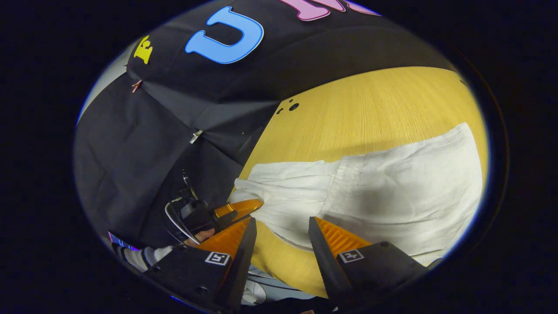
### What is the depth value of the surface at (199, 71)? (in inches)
18.9

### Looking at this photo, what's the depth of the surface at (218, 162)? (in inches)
36.8

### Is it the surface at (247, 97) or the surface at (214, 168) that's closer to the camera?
surface at (247, 97)

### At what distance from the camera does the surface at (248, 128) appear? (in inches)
32.6

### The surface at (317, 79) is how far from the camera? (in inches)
19.8

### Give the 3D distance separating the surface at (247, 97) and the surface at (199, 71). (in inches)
12.6

